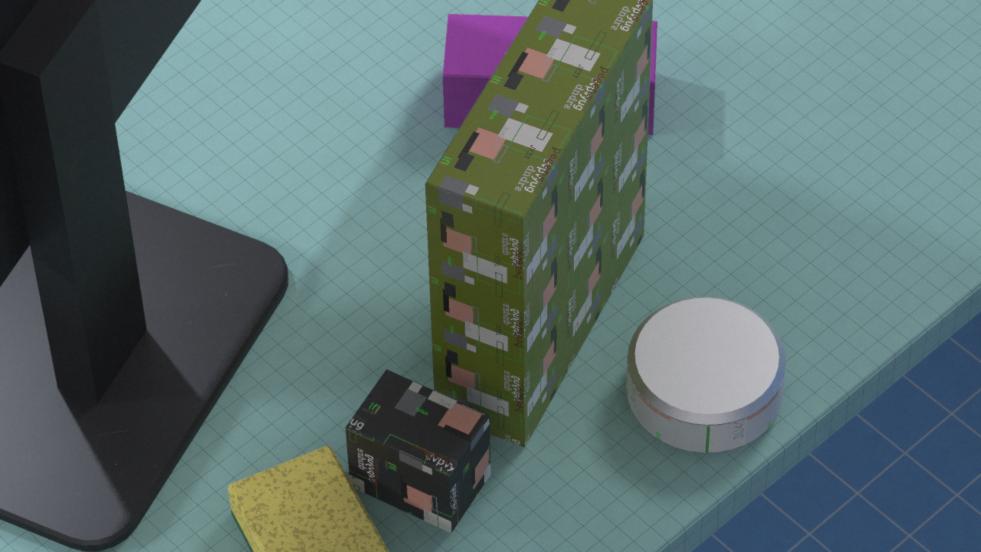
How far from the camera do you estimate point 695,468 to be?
1.82 m

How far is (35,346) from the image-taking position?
1.86 m

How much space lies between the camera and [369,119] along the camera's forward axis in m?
1.97

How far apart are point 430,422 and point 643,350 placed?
0.427 ft

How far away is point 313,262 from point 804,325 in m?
0.28

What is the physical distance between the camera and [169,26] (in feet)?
5.98

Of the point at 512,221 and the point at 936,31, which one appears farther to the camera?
the point at 936,31

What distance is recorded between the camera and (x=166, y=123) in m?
1.97

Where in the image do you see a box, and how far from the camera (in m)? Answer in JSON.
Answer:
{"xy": [539, 208], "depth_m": 1.692}

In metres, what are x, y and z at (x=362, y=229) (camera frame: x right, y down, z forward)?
(-0.072, -0.026, 1.922)

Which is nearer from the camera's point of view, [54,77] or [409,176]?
[54,77]

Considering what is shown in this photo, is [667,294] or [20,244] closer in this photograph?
[20,244]

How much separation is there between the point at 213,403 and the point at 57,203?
0.19 meters

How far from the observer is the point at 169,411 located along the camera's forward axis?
1.83 metres

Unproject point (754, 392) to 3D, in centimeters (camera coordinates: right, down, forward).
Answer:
(14.0, 6.2, 180.7)

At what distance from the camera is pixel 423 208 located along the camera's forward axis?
193.1 cm

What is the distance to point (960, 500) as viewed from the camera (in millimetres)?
2866
